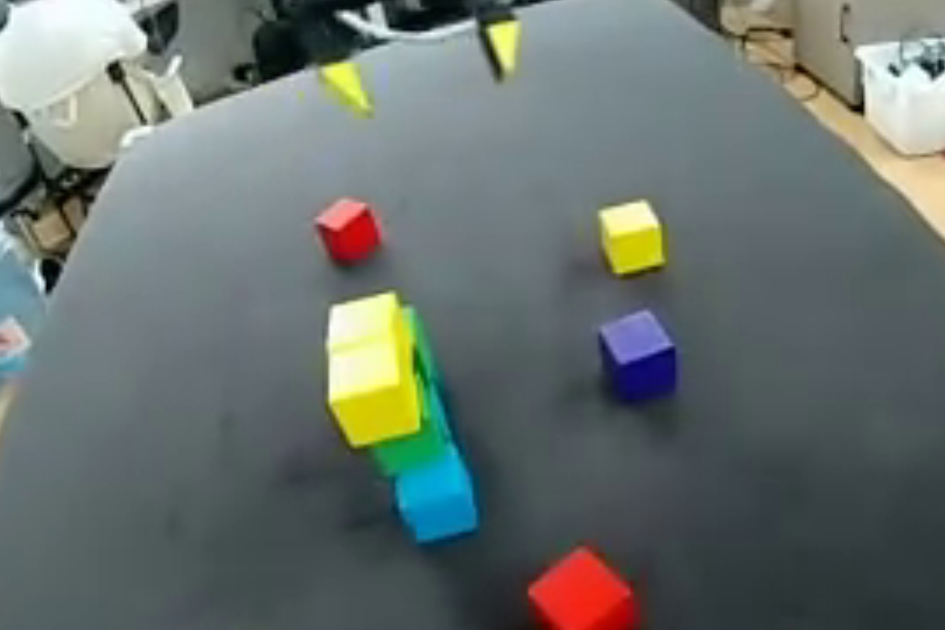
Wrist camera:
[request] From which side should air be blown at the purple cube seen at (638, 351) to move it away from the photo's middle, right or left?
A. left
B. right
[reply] A
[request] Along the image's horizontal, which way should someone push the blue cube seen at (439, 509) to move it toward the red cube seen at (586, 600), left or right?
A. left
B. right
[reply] B
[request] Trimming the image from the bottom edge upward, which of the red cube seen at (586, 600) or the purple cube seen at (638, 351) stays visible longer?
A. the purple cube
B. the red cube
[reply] A
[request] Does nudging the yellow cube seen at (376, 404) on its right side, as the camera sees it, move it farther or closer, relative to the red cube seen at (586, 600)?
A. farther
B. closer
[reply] A
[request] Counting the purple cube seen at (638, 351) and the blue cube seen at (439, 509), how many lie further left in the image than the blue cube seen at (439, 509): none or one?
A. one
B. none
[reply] B
